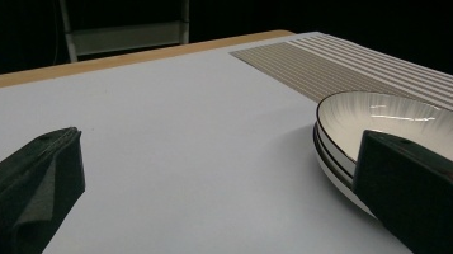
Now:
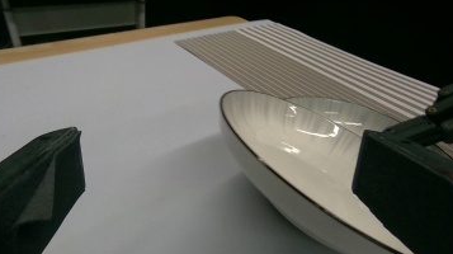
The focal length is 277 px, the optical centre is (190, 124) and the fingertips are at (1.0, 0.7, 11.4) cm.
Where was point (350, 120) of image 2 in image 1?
[417, 117]
